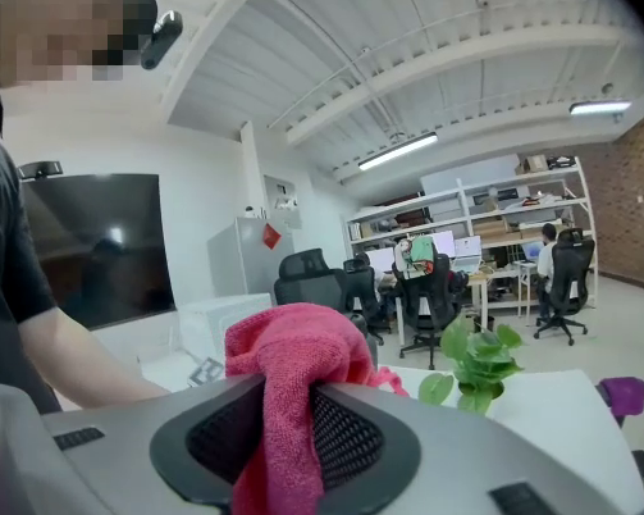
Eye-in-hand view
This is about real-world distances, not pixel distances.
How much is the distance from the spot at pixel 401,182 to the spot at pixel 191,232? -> About 3.66 m.
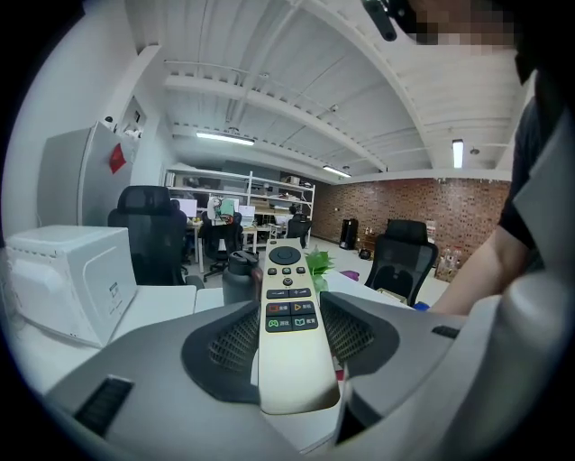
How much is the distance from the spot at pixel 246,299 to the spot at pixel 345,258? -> About 3.62 m.
